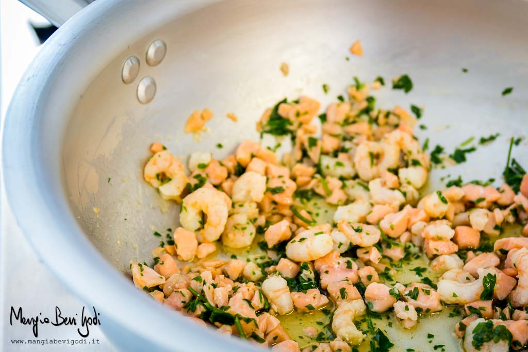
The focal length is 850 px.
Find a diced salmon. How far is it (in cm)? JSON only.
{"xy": [423, 298], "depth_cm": 45.1}
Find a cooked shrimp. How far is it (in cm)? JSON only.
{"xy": [462, 289], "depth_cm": 45.1}
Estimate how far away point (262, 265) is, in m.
0.477
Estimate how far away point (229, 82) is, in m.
0.521
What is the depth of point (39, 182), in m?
0.372
